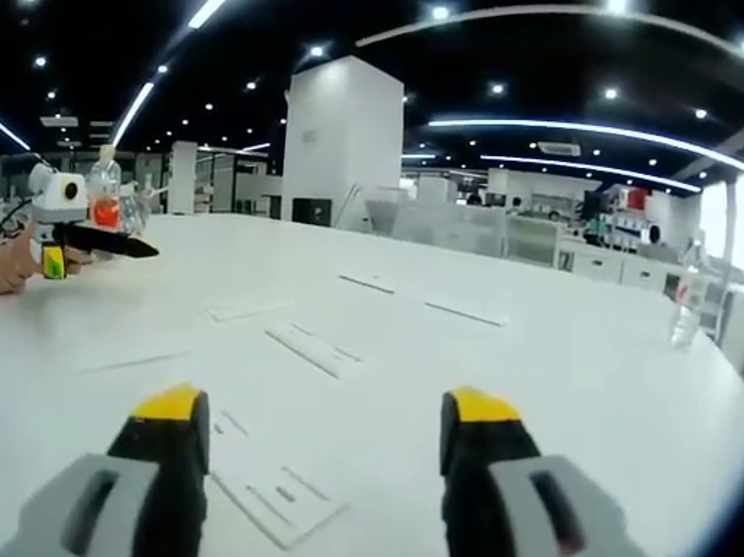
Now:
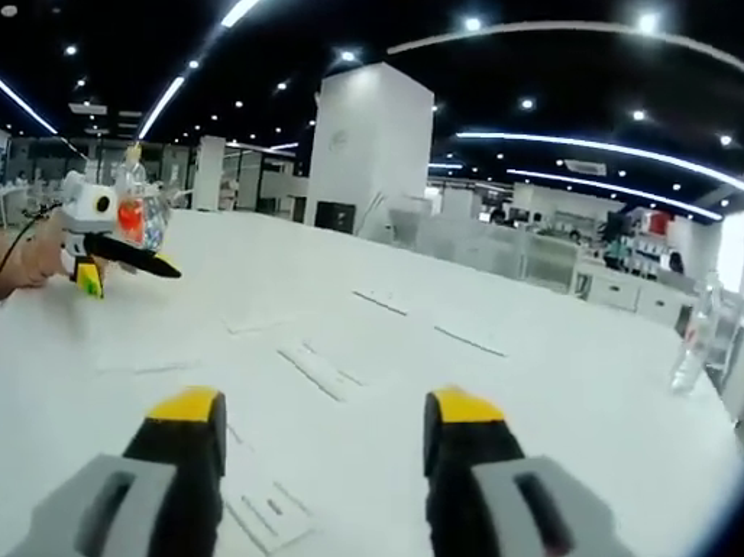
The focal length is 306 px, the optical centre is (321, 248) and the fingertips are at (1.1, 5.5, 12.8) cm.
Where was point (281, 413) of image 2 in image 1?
[278, 394]
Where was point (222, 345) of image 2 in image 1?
[208, 333]
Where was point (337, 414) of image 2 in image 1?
[337, 391]
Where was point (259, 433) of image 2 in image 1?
[257, 416]
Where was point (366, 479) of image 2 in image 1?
[379, 455]
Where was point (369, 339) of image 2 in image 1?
[360, 317]
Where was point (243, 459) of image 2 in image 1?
[242, 445]
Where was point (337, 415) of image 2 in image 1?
[337, 392]
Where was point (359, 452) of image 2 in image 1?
[366, 427]
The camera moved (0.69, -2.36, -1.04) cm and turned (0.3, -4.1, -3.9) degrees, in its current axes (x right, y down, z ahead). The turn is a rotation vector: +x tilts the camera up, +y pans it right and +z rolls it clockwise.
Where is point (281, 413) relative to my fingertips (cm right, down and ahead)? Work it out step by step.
Same point in image 1: (278, 394)
Lens distortion: too large to triangulate
Depth ≈ 21.2 cm
Right of the camera ≈ -3.1 cm
Down from the camera ≈ 12.8 cm
Offset = (right, down, depth) - fingertips = (-3.1, 12.8, 21.2) - (1.1, 5.5, 12.8) = (-4.2, 7.3, 8.4) cm
Would the fingertips close on that exact spot? no
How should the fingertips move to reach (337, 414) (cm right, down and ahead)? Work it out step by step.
Same point in image 1: (337, 391)
Lens distortion: too large to triangulate
Depth ≈ 21.8 cm
Right of the camera ≈ 1.3 cm
Down from the camera ≈ 13.3 cm
Offset = (right, down, depth) - fingertips = (1.3, 13.3, 21.8) - (1.1, 5.5, 12.8) = (0.2, 7.8, 9.0) cm
Would the fingertips close on that exact spot? no
